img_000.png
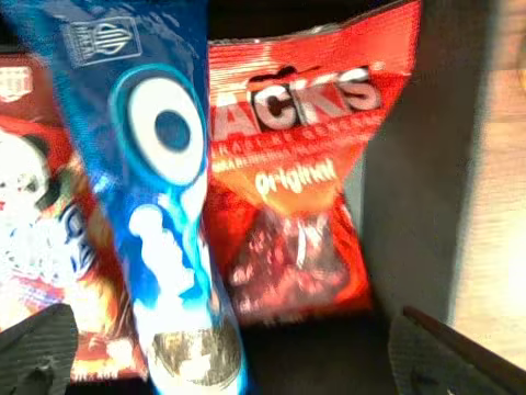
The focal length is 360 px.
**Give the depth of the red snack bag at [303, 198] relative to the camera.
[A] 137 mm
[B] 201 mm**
A

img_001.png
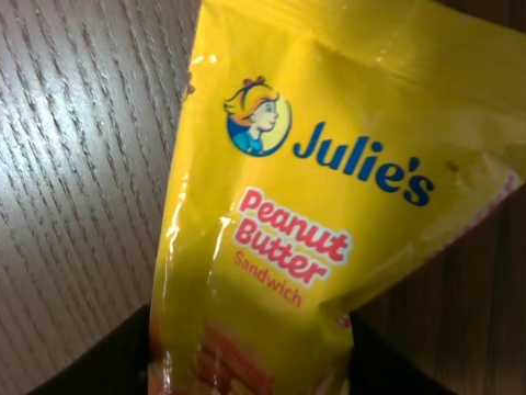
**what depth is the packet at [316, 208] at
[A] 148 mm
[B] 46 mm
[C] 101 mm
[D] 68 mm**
D

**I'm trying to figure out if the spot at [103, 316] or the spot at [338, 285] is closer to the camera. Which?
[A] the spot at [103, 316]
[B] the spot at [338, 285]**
B

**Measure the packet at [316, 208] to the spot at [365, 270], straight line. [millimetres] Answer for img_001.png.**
15 mm.

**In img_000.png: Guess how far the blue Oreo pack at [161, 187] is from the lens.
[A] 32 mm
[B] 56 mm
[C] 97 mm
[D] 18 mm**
C

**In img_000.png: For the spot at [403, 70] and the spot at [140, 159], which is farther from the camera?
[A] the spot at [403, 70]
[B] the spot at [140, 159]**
A

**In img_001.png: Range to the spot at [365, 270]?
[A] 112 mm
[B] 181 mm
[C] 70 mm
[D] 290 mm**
C

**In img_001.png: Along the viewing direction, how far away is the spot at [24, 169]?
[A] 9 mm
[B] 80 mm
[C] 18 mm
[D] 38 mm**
B

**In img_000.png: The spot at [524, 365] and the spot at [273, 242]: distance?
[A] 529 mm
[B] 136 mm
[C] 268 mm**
C

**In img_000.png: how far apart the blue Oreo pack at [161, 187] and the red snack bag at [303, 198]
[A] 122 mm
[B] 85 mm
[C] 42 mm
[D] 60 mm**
D

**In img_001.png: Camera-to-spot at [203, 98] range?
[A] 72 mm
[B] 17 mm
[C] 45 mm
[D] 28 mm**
A

